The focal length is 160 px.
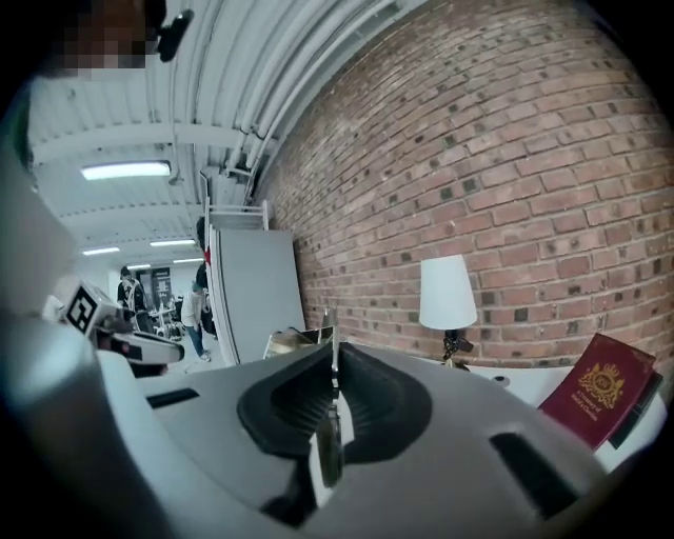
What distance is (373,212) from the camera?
67.1 centimetres

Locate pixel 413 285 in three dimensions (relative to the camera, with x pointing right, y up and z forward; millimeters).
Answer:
(285, -81, 565)

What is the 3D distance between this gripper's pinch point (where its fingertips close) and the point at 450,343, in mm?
447

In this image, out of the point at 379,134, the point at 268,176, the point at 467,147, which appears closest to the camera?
the point at 467,147

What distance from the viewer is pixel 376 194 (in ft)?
2.125

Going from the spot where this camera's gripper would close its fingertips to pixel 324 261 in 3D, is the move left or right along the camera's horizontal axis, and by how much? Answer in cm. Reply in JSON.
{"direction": "left", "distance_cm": 7.6}

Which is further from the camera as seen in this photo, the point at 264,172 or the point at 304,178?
the point at 264,172

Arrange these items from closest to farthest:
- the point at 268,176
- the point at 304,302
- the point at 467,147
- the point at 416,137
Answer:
1. the point at 467,147
2. the point at 416,137
3. the point at 304,302
4. the point at 268,176

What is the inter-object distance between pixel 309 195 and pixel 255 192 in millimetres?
1822

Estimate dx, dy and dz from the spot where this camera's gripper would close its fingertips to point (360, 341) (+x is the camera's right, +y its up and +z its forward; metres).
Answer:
(0.128, -0.362, 0.690)

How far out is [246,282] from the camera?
89.6 cm

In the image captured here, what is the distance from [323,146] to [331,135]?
0.294 ft

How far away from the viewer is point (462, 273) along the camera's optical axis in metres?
0.331

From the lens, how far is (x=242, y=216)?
1480 mm

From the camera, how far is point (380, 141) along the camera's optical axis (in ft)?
1.933

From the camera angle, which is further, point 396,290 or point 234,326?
point 234,326

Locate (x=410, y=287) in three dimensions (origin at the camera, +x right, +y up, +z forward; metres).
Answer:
(0.277, -0.090, 0.574)

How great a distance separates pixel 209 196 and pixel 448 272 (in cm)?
313.4

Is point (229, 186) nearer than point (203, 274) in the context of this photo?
No

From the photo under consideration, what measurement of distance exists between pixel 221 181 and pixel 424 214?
2.490 metres

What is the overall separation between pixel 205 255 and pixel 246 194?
1672mm

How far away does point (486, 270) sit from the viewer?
373 mm

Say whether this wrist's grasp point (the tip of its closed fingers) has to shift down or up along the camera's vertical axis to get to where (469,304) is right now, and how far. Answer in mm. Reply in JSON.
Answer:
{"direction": "down", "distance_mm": 45}

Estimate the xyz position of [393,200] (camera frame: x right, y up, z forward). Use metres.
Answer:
(0.222, 0.258, 0.592)

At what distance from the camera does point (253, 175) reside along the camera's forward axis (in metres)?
1.766

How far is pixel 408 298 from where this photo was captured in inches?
22.96

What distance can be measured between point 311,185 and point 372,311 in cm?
89.8
